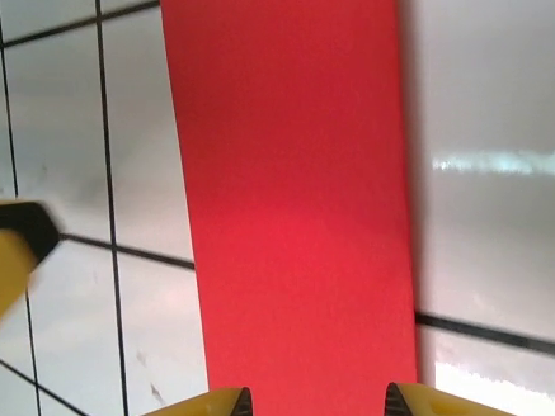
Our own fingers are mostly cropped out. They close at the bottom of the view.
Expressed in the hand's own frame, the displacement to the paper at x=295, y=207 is 0.3 in to the left, 0.2 in up and 3.1 in forward.
